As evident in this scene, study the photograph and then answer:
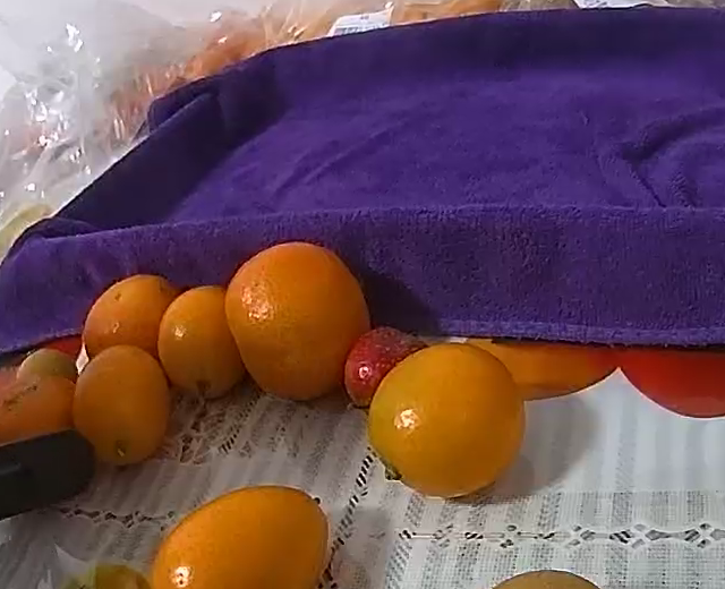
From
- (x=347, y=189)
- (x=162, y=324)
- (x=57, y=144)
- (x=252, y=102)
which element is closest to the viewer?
(x=162, y=324)

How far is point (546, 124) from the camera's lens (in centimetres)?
28.8

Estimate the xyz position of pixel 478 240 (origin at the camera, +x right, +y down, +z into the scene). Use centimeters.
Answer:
(2.9, -1.4, 17.9)

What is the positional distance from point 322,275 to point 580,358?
0.071 metres

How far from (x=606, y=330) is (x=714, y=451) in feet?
0.145

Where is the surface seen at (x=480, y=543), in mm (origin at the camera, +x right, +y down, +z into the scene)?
(25, 53, 141)

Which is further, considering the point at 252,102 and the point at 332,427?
the point at 252,102

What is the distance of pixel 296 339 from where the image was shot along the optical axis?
0.587 feet

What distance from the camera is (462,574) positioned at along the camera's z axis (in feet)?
0.448

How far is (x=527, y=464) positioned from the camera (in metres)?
0.154

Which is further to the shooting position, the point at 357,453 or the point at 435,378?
the point at 357,453

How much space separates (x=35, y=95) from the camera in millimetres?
458

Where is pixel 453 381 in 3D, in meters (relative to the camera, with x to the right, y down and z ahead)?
(0.019, 0.018, 0.145)

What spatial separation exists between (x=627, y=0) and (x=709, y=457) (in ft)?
0.983

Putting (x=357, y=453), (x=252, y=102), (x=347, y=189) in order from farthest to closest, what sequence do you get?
1. (x=252, y=102)
2. (x=347, y=189)
3. (x=357, y=453)

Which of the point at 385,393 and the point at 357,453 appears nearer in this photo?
the point at 385,393

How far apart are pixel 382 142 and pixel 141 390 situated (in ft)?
0.564

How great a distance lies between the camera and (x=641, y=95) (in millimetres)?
292

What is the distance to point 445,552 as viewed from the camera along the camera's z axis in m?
0.143

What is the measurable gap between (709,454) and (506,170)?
0.500 ft

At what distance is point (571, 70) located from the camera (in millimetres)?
329

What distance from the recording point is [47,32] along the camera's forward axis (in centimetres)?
40.6

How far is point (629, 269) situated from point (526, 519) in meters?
0.066
